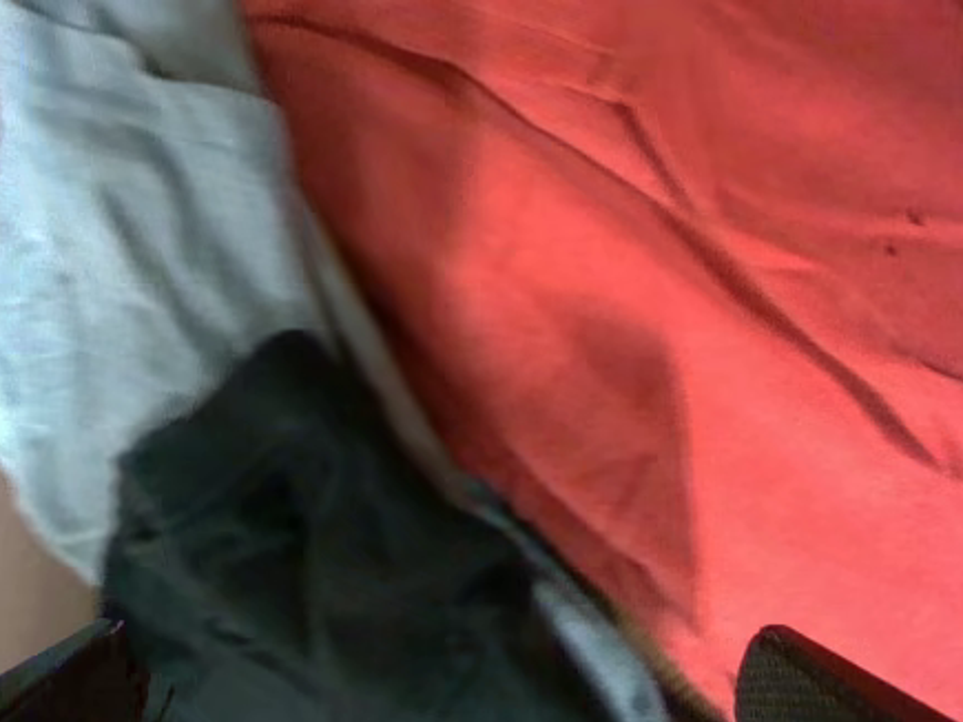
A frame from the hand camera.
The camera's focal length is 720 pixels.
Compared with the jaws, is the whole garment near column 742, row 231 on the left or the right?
right

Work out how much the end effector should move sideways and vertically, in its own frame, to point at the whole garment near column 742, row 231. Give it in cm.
right: 6.3 cm, then up: 4.0 cm

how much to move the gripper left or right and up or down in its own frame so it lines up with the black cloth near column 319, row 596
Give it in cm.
left: 2.9 cm, then down: 4.5 cm

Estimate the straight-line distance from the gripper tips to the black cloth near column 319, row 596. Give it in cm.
~8.5 cm

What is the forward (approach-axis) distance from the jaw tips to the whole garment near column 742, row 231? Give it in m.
~0.080 m

